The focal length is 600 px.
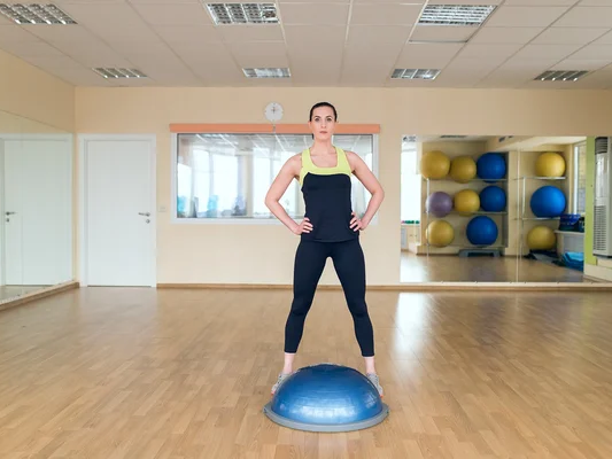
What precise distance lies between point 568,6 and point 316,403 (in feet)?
12.4

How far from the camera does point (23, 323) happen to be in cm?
529

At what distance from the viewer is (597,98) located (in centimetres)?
763

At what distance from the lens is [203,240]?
772 cm

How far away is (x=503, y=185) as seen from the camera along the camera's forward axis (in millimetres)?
8862

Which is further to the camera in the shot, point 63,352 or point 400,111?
point 400,111

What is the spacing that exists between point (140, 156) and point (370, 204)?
5.27 meters

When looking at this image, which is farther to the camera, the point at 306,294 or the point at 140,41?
the point at 140,41

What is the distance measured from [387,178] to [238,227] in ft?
6.57

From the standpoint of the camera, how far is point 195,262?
772 centimetres

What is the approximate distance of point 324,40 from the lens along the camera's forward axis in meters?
5.61

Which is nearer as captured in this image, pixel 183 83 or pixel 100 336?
pixel 100 336

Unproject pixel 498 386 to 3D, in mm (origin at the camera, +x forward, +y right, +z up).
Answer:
(3358, 1079, -877)

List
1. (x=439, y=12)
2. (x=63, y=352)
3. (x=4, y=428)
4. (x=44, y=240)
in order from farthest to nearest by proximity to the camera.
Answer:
(x=44, y=240) > (x=439, y=12) > (x=63, y=352) > (x=4, y=428)

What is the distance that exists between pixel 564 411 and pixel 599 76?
17.2ft

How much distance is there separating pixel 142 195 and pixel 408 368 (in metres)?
5.03

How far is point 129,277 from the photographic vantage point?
7781mm

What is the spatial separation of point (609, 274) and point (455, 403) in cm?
585

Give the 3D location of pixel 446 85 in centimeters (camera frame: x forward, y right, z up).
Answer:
(744, 173, 178)

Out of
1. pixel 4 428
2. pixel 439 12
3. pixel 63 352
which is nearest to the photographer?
pixel 4 428

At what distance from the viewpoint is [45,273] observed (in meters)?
6.97

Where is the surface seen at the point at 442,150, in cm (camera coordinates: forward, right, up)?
(905, 206, 118)

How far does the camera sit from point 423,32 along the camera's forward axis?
5.39 metres
